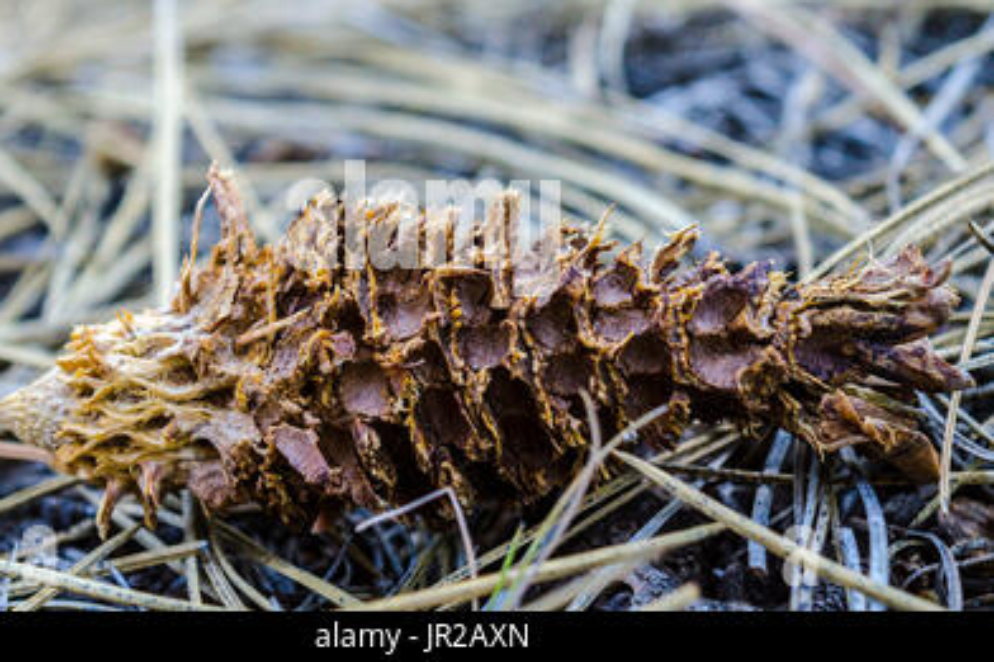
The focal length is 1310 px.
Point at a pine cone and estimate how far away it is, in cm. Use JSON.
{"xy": [467, 361], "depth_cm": 11.3}
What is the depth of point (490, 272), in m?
0.114
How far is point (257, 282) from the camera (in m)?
0.117
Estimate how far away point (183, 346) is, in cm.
11.7
